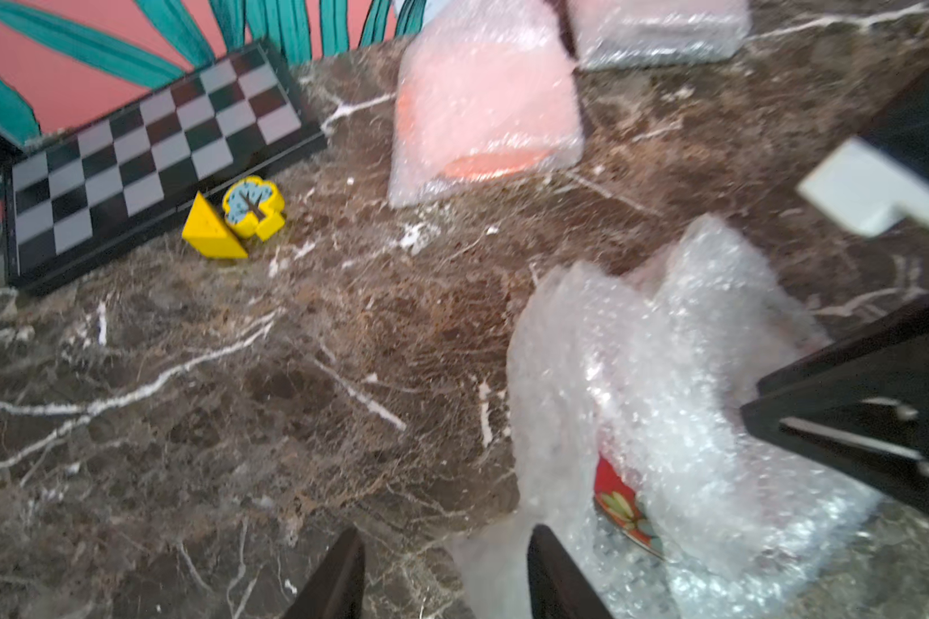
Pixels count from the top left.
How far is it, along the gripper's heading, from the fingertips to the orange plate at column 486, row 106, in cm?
About 27.8 cm, forward only.

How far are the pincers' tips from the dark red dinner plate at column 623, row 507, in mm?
Looks like 148 mm.

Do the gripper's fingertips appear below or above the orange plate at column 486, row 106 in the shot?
The gripper's fingertips appear below the orange plate at column 486, row 106 in the shot.

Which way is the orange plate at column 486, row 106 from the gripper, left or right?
right

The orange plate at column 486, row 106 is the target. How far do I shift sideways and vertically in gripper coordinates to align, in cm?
Shift 3.4 cm right and 9.9 cm up.

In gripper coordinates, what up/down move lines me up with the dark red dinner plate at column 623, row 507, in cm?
It's 8.1 cm down in the gripper's frame.

